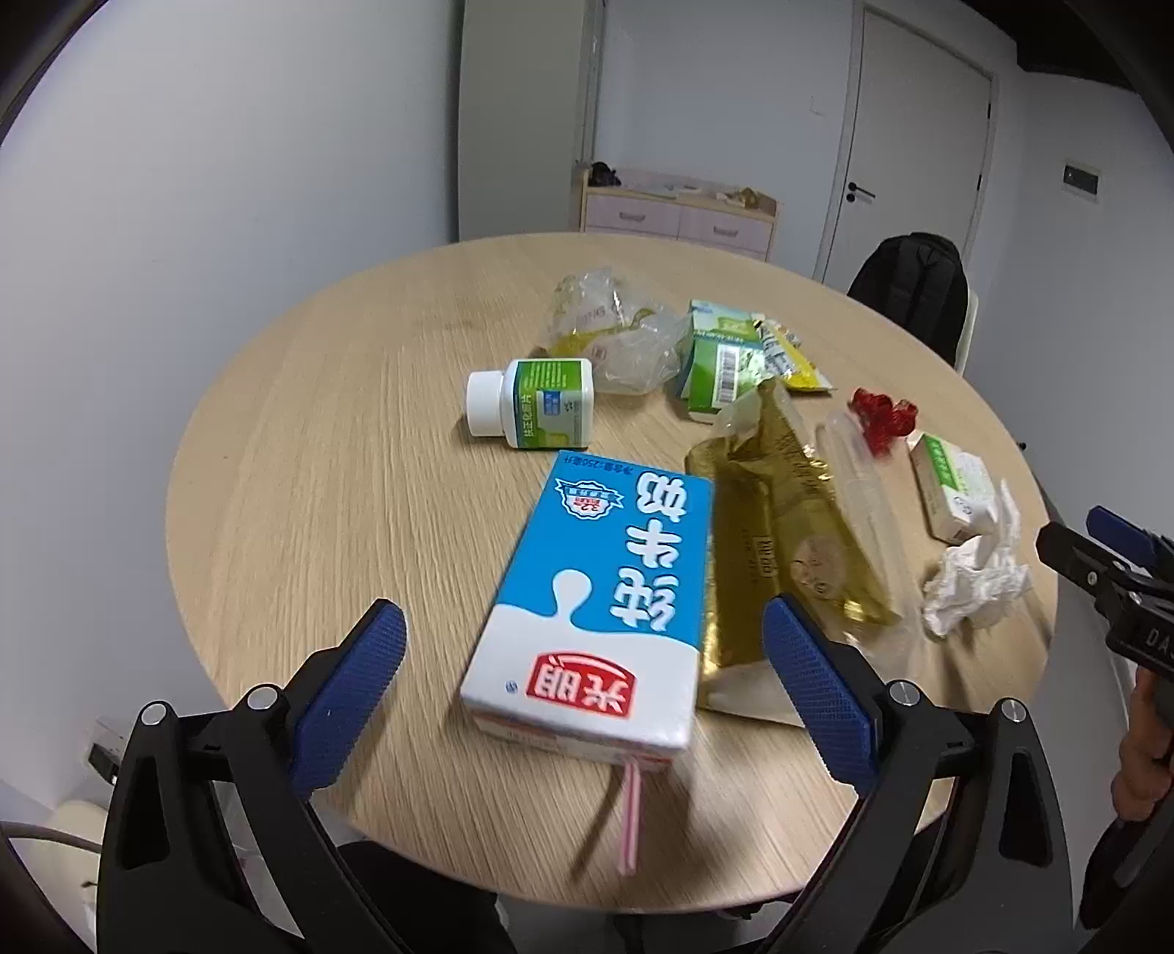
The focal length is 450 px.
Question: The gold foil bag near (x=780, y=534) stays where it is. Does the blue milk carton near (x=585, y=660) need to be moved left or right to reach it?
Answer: Right

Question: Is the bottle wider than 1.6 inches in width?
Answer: Yes

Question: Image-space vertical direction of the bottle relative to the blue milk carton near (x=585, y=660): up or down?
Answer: Up

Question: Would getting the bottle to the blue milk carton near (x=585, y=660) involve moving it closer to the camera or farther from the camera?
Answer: Closer

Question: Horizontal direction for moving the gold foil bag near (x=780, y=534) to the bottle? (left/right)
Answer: Left

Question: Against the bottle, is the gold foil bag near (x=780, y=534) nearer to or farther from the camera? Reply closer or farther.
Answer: Closer

